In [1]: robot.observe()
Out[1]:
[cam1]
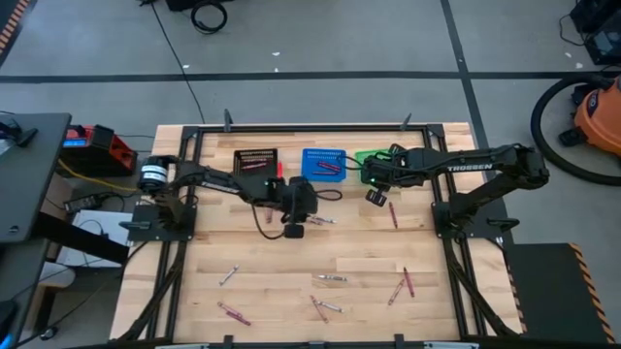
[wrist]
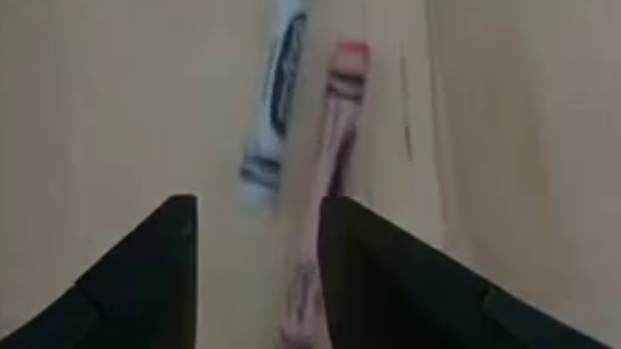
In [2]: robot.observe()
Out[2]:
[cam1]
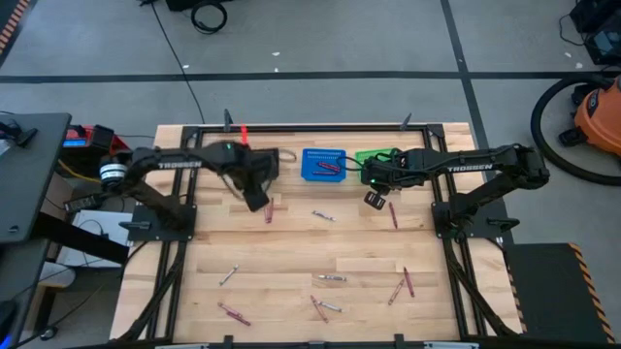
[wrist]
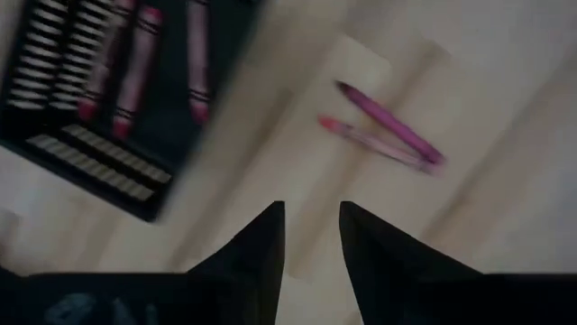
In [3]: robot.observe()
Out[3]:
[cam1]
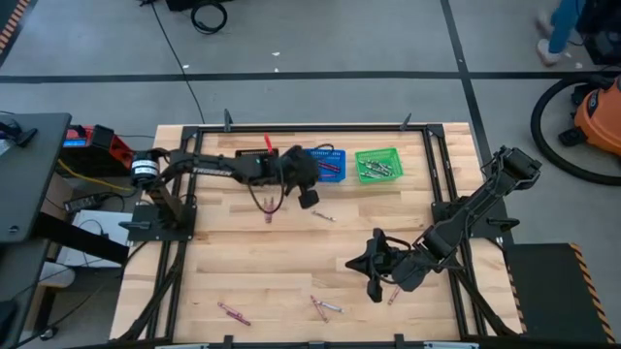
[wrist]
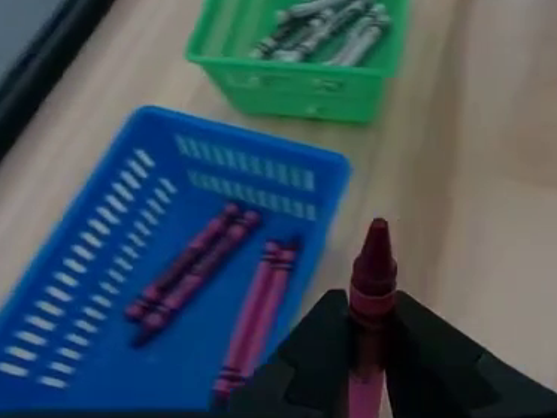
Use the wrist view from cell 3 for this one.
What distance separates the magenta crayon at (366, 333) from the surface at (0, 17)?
164.6 cm
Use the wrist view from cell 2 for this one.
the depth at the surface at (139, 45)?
19.4 cm
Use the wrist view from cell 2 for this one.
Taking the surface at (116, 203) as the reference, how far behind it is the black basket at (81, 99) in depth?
3.2 cm
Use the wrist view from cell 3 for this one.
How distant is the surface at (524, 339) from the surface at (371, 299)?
16.7 cm
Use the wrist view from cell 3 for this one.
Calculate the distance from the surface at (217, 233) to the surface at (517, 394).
21.3 cm
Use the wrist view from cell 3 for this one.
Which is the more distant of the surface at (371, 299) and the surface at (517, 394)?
the surface at (371, 299)
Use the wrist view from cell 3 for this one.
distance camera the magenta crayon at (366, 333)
9.1 cm
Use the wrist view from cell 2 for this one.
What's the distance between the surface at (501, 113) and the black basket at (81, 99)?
29.3 cm
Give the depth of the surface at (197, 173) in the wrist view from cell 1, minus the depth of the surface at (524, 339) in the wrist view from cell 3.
-4.5 cm
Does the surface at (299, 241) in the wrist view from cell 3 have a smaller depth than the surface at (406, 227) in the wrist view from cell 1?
no
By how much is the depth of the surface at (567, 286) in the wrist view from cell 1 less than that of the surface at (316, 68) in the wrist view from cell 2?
2.9 cm
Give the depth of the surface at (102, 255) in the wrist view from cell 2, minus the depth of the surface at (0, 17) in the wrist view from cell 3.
-118.9 cm
